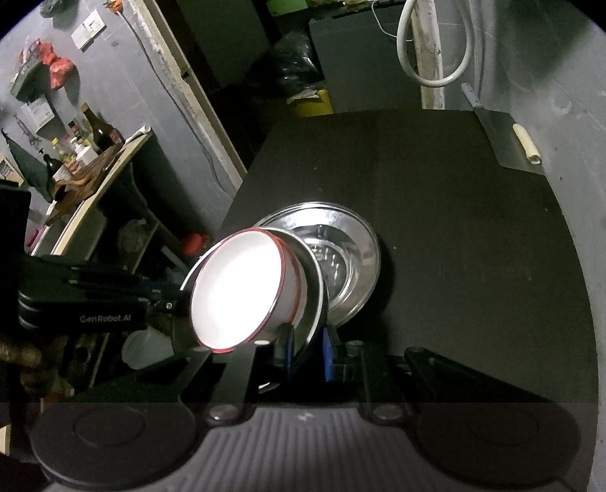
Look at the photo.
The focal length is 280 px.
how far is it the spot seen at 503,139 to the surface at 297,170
about 34.2 cm
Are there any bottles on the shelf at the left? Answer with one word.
Yes
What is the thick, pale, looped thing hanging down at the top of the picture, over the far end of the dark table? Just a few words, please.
A hose or thick cable
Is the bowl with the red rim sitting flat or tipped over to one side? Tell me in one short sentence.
It is tipped over to one side.
